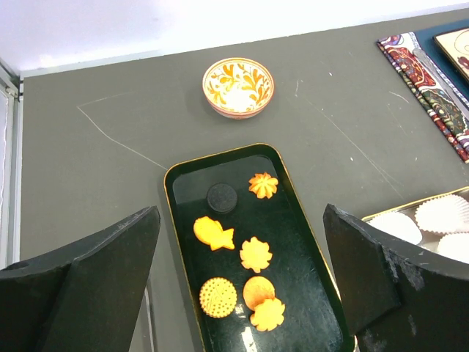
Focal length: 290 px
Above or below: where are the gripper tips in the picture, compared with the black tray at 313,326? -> Above
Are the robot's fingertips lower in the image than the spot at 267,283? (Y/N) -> N
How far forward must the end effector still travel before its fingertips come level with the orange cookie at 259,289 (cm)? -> 5 cm
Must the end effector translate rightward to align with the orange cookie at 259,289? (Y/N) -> Y
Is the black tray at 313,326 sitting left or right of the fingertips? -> Right
